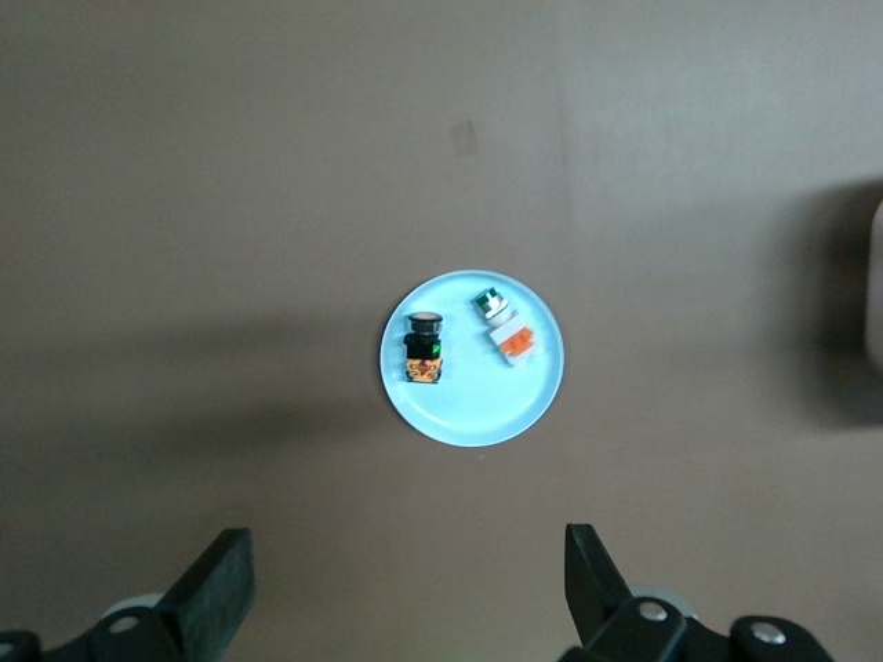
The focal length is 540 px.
For my lab report, what is the width of the item @ x=515, y=338? Round it.

3 centimeters

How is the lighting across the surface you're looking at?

The lighting is dim and uneven, with soft shadows on the left and a darker one at the right edge.

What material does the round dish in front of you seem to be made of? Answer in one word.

Plastic

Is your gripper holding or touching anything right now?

No, the gripper's jaws are open and not holding or touching anything in view.

